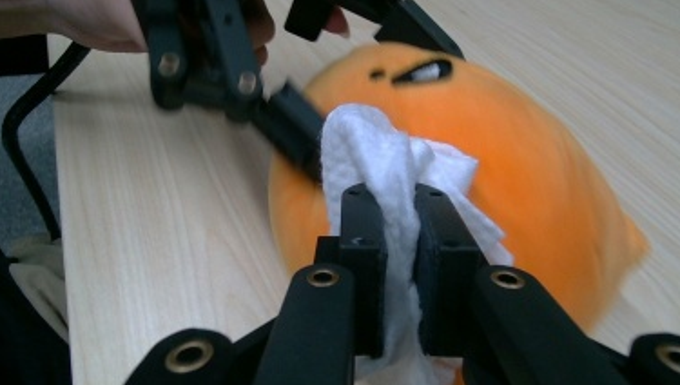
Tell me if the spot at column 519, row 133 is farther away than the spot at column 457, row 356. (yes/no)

Yes.

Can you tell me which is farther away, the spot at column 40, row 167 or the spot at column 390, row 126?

The spot at column 40, row 167.

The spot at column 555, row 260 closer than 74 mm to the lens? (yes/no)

No.

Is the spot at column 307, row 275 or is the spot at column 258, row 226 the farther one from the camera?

The spot at column 258, row 226.

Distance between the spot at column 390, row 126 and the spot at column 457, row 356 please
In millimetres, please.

About 62 mm.

